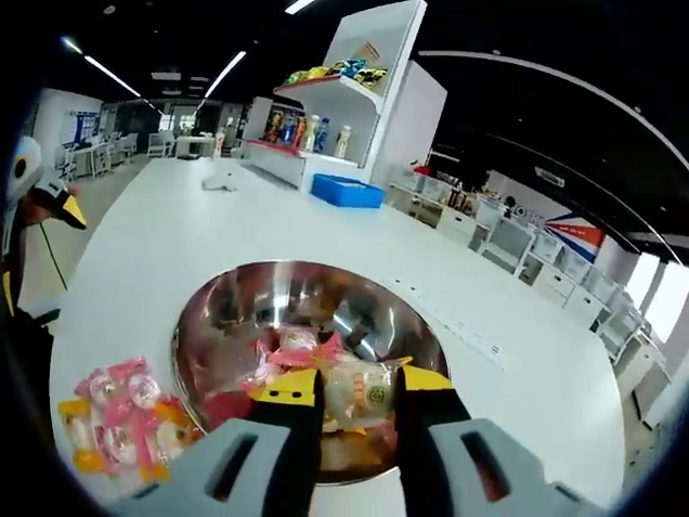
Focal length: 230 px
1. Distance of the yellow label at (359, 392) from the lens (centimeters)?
around 8.7 cm
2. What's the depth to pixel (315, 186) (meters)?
around 0.903 m
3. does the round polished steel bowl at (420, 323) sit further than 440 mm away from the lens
no
